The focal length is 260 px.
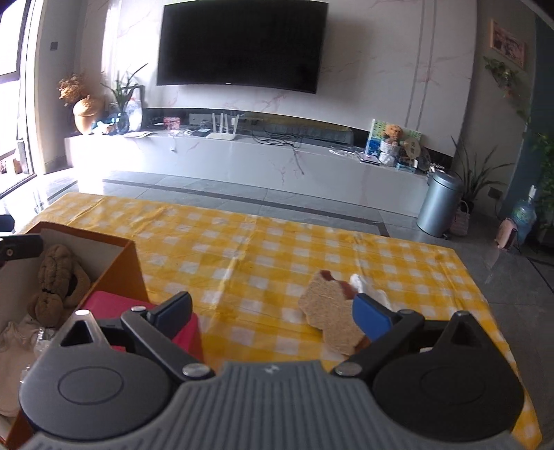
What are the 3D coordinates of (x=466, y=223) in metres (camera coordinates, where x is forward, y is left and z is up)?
(1.471, -1.375, 0.072)

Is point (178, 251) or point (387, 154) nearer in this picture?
point (178, 251)

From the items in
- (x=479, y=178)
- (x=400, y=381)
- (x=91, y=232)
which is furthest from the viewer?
(x=479, y=178)

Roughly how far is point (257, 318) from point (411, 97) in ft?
6.02

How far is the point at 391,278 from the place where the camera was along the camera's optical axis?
1.480 ft

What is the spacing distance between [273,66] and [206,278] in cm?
153.3

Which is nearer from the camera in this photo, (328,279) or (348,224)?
(328,279)

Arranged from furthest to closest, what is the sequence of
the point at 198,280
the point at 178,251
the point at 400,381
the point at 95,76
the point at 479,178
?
the point at 95,76, the point at 479,178, the point at 178,251, the point at 198,280, the point at 400,381

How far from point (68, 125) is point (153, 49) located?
111.1cm

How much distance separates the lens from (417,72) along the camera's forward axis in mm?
1340

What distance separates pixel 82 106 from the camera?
1.54 meters

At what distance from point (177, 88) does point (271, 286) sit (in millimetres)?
1873

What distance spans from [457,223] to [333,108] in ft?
3.88

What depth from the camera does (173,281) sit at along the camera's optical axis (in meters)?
0.39

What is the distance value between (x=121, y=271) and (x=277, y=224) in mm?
364

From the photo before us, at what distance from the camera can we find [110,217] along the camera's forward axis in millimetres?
517

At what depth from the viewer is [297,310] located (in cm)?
37.0

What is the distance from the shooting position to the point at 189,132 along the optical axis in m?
1.70

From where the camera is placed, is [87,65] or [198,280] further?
[87,65]

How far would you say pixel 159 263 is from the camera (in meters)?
0.42

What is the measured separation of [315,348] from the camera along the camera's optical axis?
1.033ft

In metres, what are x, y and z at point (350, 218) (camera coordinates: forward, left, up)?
(1.511, -0.463, 0.088)

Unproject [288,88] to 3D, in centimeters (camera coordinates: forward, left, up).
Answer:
(148.8, -9.9, 93.5)
